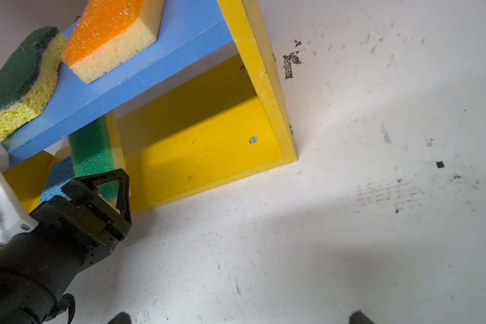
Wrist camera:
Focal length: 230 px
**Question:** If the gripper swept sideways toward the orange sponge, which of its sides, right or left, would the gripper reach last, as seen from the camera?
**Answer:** left

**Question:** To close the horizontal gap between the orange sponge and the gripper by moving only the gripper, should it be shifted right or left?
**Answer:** left

